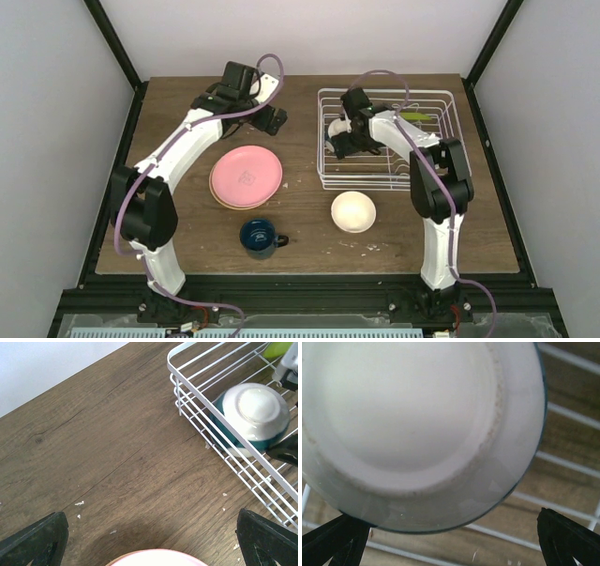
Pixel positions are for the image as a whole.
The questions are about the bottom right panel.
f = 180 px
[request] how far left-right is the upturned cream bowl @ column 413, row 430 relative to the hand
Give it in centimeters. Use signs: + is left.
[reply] 1.2
